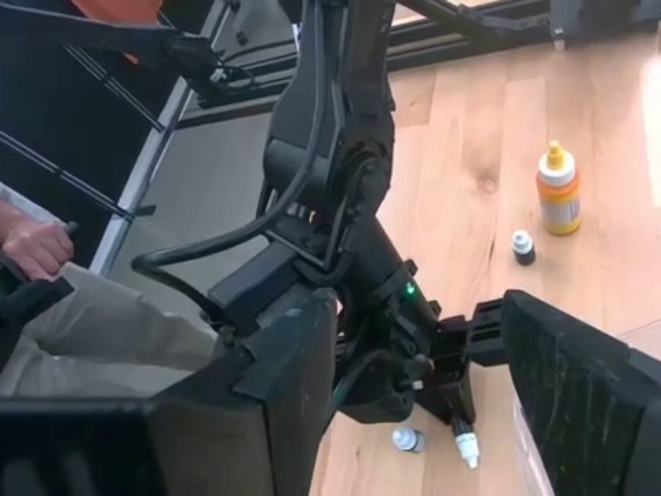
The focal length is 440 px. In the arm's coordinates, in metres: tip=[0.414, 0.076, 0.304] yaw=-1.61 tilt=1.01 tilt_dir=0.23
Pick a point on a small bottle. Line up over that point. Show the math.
Small bottle: at (557, 177)
Going straight down, the gripper lands at: (541, 473)
Offset right in the picture: about 0.061 m
Offset up in the picture: about 0.200 m
Picture right, in the arm's axes = (cos(yaw), sin(yaw)) = (cos(-1.61), sin(-1.61)) = (-0.039, -0.999)
Picture up, in the arm's axes = (-sin(yaw), cos(yaw)) = (0.999, -0.039)
Move = offset right * picture right + offset up * picture up = 0.061 * (-0.039, -0.999) + 0.200 * (0.999, -0.039) = (0.197, -0.069) m
New position = tip + move = (0.414, 0.076) + (0.197, -0.069) = (0.611, 0.007) m
Distance to move = sqrt(0.197^2 + (-0.069)^2) = 0.209 m
Lined up before the move (within 0.02 m)? 0.209 >= 0.02, so no
